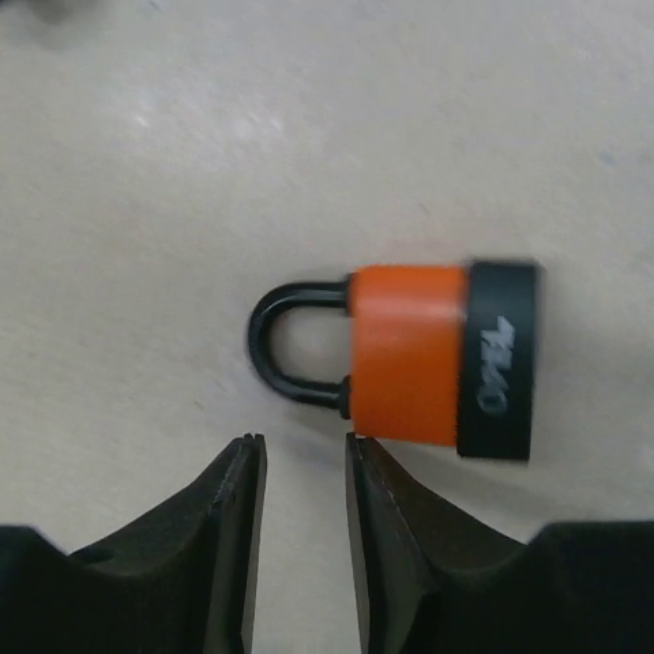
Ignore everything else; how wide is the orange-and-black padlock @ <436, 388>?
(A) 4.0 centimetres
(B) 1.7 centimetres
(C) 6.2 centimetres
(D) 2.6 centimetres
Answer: A
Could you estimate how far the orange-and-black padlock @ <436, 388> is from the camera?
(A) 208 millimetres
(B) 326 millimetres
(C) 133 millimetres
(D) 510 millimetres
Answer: C
